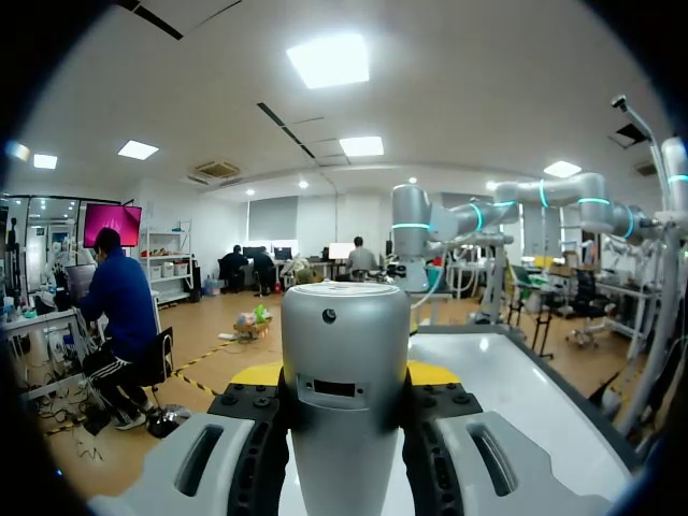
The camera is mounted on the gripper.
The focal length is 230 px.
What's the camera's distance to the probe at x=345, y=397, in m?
0.071 meters
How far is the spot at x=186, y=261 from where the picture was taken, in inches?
156.0 inches
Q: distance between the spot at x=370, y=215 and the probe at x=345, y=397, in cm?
521.7 centimeters
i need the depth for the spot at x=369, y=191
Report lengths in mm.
5076 millimeters
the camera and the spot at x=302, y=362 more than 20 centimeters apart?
No
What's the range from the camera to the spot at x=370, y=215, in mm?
5125 millimeters
